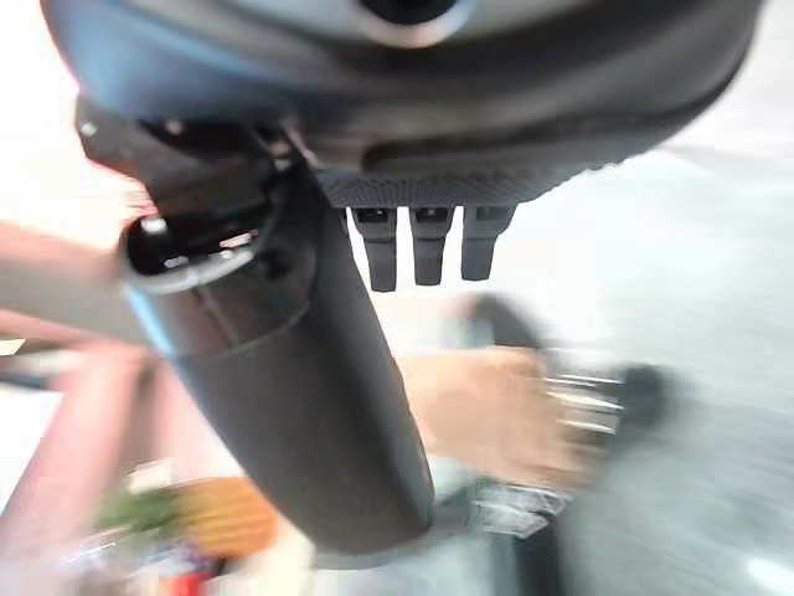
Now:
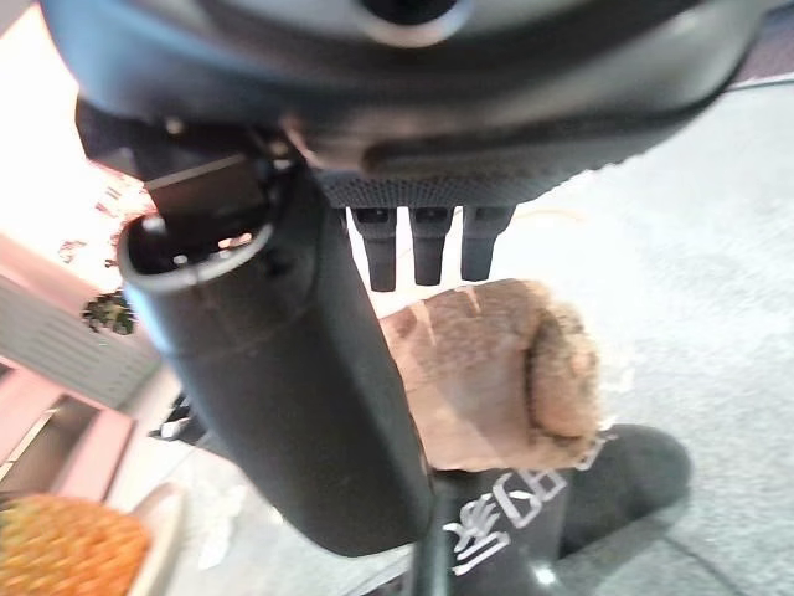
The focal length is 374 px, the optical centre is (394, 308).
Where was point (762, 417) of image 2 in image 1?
[721, 336]
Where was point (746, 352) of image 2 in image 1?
[714, 279]
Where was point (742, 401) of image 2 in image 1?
[706, 323]
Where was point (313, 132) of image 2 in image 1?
on the gripper
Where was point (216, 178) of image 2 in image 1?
on the gripper
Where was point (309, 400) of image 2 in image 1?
on the gripper
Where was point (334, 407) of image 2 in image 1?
on the gripper
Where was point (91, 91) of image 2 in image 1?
on the gripper
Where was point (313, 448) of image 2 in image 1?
on the gripper
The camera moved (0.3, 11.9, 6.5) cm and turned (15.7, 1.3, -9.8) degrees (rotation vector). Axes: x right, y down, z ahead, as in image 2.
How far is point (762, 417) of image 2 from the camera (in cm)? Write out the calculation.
Same point in image 1: (721, 336)
Lens distortion: small
With the camera's turn undone = (721, 336) rotated by (-15.7, -1.3, 9.8) degrees = (713, 502)
Shift in y = 502 - 417 = 85 px
Pixels from centre = 502 - 308 = 194 px
Depth = (focal length · move down - pixels from centre · move ahead) / shift = (374 · 11.9 - 194 · 6.5) / 85 = (4450.6 - 1261) / 85 = 3189.6 / 85 = 37.5 cm
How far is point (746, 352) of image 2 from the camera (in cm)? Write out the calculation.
Same point in image 1: (714, 279)
Lens distortion: small
With the camera's turn undone = (714, 279) rotated by (-15.7, -1.3, 9.8) degrees = (702, 437)
Shift in y = 437 - 352 = 85 px
Pixels from centre = 437 - 308 = 129 px
Depth = (focal length · move down - pixels from centre · move ahead) / shift = (374 · 11.9 - 129 · 6.5) / 85 = (4450.6 - 838.5) / 85 = 3612.1 / 85 = 42.5 cm
